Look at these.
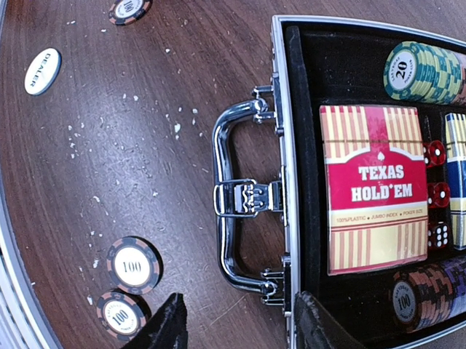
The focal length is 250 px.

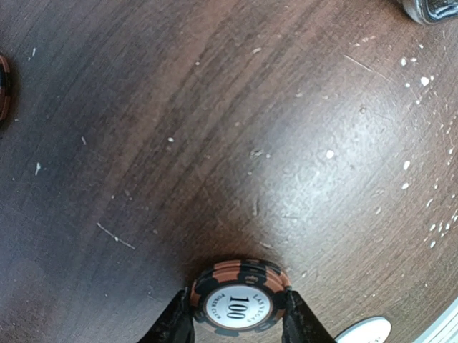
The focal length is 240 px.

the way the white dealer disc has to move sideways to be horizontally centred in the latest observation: left.
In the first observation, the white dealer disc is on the left.
